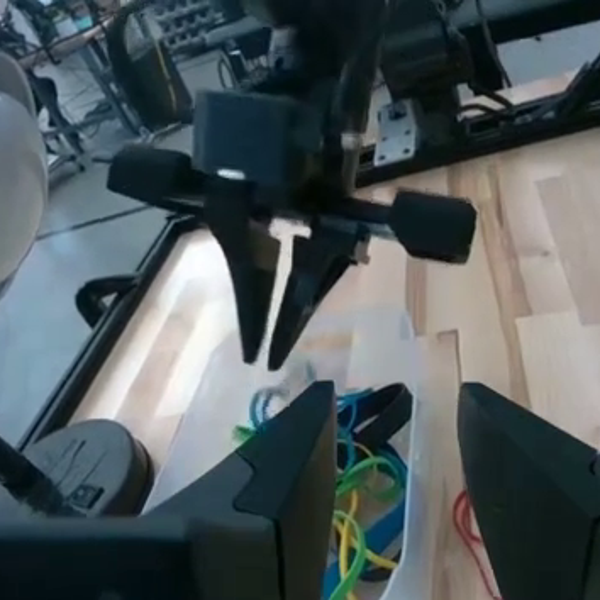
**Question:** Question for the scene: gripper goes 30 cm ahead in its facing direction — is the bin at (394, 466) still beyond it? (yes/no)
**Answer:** No

